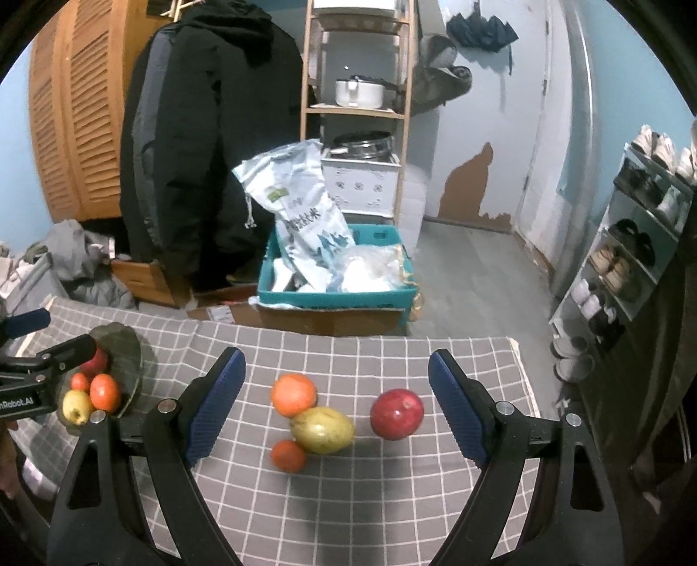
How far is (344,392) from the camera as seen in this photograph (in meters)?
0.384

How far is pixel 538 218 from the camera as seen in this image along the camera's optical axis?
1339 mm

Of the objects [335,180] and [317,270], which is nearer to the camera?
[317,270]

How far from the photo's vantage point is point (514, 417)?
0.063m

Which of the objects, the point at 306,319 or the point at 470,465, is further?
the point at 306,319

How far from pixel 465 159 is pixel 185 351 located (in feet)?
5.423

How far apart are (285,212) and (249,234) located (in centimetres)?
15.9

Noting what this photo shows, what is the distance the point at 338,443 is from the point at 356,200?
0.650 meters

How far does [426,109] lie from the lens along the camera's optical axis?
70.9 cm

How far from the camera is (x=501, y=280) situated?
1207 millimetres

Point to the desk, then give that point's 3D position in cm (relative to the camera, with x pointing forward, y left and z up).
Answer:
(392, 501), at (25.4, -7.1, -28.1)

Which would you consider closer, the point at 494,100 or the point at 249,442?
the point at 249,442

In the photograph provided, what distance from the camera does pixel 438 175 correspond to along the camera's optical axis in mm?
1461

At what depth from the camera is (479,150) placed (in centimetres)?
131.2

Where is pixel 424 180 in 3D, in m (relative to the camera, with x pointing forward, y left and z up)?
(1.034, -0.367, 0.428)

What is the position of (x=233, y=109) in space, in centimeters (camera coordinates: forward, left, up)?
(50.4, 24.3, 40.7)

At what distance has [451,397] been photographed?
0.283 feet

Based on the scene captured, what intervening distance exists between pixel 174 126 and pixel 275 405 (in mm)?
611
